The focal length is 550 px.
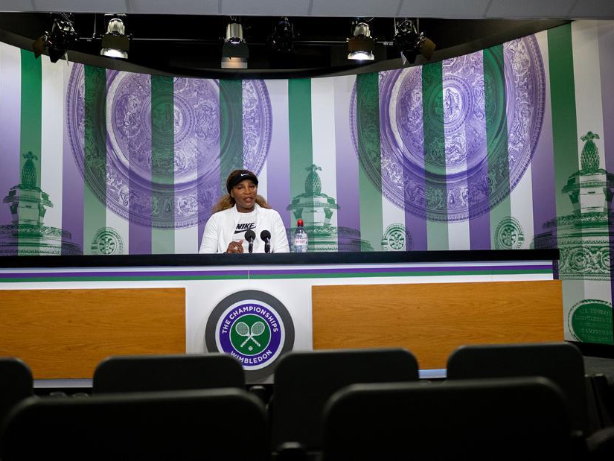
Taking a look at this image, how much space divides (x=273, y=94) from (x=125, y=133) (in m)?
1.80

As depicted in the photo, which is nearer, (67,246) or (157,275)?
(157,275)

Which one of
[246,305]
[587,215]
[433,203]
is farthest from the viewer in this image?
[433,203]

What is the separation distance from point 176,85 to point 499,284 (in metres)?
4.49

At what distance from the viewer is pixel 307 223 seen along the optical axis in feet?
21.4

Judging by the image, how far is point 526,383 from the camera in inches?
40.8

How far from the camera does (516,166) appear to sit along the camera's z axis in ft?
19.1

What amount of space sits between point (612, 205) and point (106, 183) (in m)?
5.06

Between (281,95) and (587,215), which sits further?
(281,95)

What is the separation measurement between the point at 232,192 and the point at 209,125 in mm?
1932

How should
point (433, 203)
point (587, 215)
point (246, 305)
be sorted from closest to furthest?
point (246, 305) → point (587, 215) → point (433, 203)

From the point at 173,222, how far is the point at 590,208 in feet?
14.1

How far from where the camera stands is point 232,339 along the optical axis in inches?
131

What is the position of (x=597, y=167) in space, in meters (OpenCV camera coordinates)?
(2.61, -0.56, 5.12)

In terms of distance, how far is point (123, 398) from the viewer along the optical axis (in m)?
0.93

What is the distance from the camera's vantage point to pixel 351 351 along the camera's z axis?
1.55 metres

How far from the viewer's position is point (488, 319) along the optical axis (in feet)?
11.7

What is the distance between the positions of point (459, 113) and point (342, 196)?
160 centimetres

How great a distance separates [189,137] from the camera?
253 inches

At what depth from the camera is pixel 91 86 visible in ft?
20.0

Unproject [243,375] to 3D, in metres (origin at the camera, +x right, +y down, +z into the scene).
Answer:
(-0.18, 0.40, 1.52)

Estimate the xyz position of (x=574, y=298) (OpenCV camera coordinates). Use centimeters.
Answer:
(251, 64, 534)
